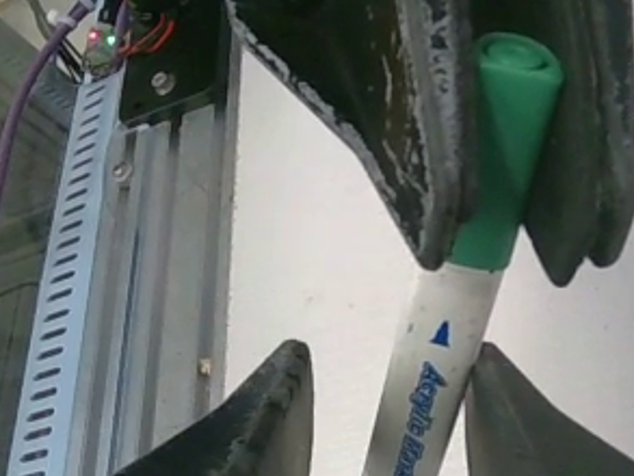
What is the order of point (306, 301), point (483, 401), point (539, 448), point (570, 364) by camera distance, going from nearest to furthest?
point (539, 448) < point (483, 401) < point (570, 364) < point (306, 301)

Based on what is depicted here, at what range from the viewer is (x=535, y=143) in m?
0.101

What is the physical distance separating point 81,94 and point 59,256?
12.2 centimetres

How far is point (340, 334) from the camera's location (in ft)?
1.173

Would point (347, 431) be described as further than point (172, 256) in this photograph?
No

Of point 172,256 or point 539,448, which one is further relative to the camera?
point 172,256

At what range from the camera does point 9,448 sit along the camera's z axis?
1.429ft

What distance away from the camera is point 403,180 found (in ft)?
0.331

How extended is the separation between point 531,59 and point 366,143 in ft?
0.085

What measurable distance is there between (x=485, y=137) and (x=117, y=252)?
37.8 centimetres

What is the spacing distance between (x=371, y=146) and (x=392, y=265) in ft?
0.818

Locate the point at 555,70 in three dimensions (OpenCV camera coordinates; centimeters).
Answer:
(2.8, -2.0, 9.8)

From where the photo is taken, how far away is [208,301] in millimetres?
407

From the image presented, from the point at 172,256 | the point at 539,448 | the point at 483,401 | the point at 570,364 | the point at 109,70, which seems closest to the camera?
the point at 539,448

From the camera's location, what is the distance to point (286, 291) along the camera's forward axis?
38.3cm

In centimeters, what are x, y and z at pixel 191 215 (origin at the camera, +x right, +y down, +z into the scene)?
(-6.4, -1.2, 44.2)

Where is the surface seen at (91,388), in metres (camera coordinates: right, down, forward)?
(-0.108, 0.073, 0.418)

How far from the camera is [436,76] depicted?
94 millimetres

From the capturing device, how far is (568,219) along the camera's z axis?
9.8 centimetres

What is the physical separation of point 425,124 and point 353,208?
293 mm

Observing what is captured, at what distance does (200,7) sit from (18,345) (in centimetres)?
21.8

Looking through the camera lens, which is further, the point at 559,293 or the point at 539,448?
the point at 559,293

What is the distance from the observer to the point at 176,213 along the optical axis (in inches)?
17.67
